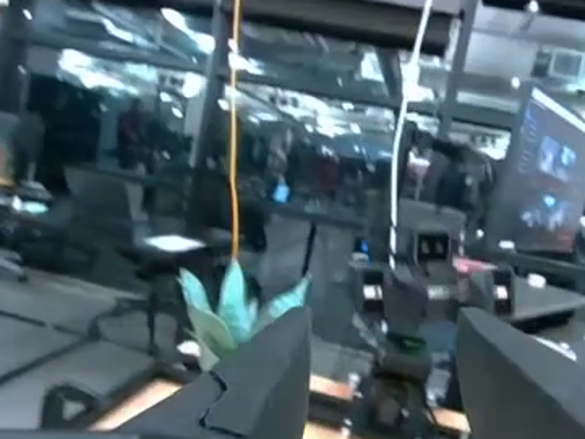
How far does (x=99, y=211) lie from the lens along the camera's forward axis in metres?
2.398

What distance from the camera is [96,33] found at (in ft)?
12.185

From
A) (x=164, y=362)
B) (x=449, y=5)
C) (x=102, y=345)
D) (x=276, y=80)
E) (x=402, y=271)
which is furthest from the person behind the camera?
(x=276, y=80)

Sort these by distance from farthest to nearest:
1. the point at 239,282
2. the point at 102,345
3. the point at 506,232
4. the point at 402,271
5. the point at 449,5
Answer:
1. the point at 449,5
2. the point at 102,345
3. the point at 506,232
4. the point at 239,282
5. the point at 402,271

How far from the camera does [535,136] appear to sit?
119.6cm

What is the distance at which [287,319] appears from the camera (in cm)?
9.6

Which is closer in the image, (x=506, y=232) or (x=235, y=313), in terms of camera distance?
(x=235, y=313)

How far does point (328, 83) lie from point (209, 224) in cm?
123.2

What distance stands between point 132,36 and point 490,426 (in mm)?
3968

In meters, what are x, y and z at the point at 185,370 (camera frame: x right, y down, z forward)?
(-0.172, 0.246, 0.860)

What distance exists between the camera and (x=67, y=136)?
3.811 m

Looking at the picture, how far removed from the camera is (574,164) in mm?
1401

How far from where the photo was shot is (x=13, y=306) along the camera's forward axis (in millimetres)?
3283

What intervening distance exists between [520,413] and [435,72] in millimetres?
3421

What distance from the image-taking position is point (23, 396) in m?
2.265

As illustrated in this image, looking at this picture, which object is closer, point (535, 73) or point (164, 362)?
point (164, 362)

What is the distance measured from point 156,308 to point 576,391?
3332 mm

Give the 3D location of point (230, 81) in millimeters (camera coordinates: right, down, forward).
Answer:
(-405, -923, 3607)

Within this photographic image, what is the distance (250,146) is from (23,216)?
1753 mm

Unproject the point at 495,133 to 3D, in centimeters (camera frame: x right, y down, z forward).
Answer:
(128.4, -54.3, 324.6)

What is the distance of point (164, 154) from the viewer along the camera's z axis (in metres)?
3.717

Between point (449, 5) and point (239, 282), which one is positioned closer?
point (239, 282)

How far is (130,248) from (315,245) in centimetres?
175.5
